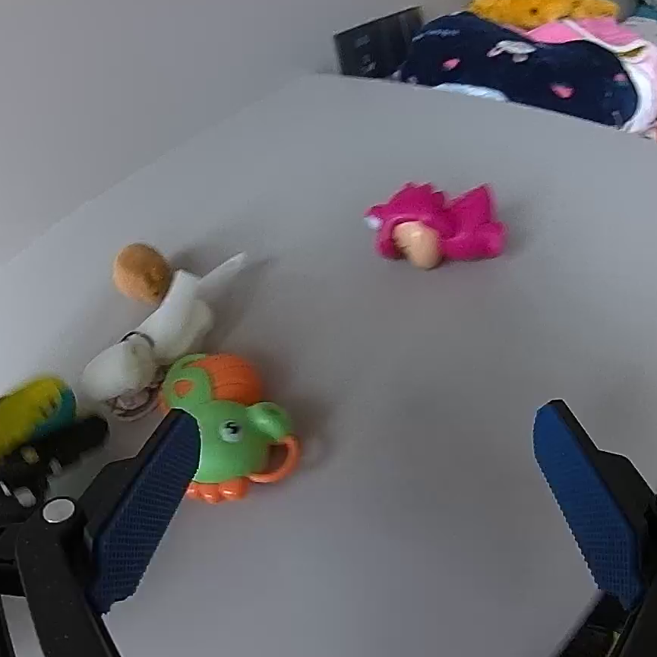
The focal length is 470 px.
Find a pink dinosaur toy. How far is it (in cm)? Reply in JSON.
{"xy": [421, 229], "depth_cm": 22.3}
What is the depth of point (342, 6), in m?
0.527
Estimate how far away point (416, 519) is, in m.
0.152
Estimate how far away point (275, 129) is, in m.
0.424
